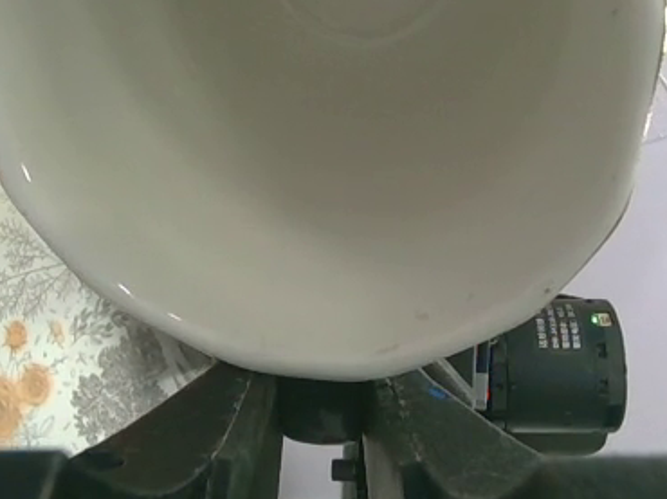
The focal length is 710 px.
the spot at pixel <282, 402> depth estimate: 118 millimetres.
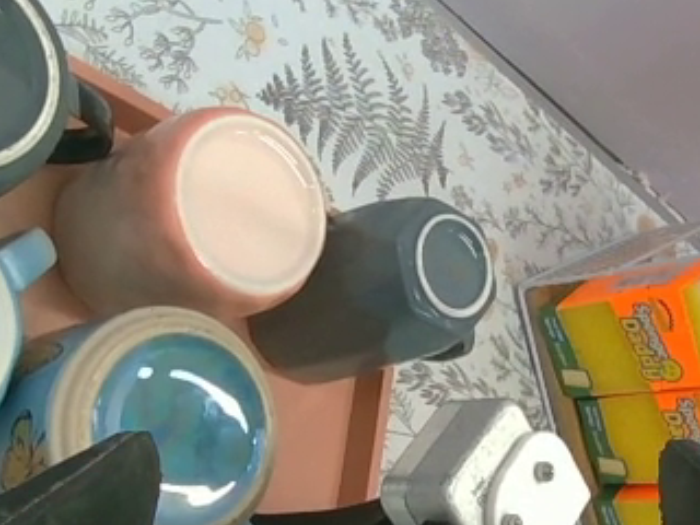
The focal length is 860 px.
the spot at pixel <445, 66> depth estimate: 616 millimetres.
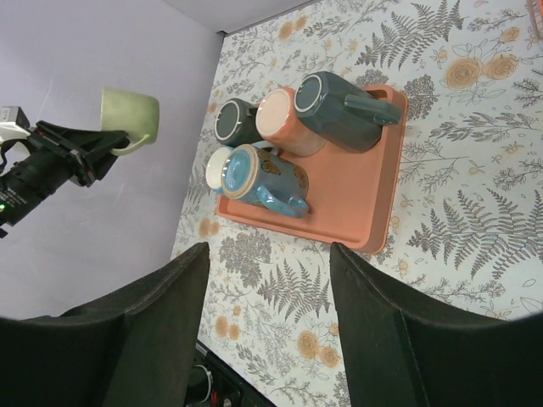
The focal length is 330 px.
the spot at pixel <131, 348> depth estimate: 69 millimetres.
